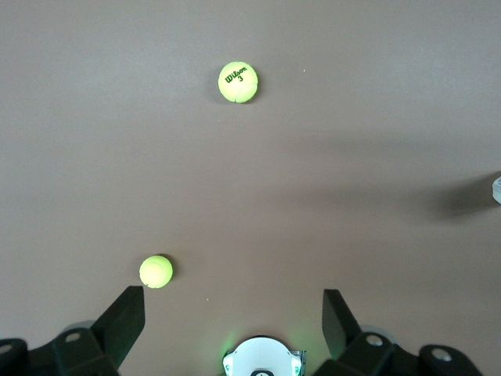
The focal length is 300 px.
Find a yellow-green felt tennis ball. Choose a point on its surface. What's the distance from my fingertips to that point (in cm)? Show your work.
Where the fingertips would meet: pixel (233, 306), depth: about 16.4 cm
Yellow-green felt tennis ball: pixel (237, 82), depth: about 51.0 cm
Ahead = object depth - fingertip depth = 51.0 - 16.4 = 34.6 cm
Right of the fingertips: about -1.5 cm
Down from the fingertips: about -24.5 cm
Distance = sqrt(ahead^2 + right^2 + down^2) = sqrt(34.6^2 + (-1.5)^2 + (-24.5)^2) = 42.4 cm
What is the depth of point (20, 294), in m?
0.708
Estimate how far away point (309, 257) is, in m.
0.662
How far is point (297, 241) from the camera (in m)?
0.653
